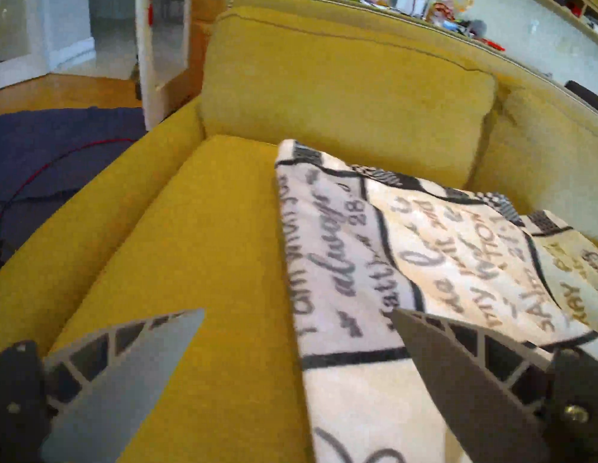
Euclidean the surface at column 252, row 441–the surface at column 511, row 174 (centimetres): 75.9
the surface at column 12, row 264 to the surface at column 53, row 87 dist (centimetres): 268.0
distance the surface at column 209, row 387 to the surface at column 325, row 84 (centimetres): 56.5
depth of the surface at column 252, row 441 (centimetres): 21.7
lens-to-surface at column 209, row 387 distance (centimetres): 24.0
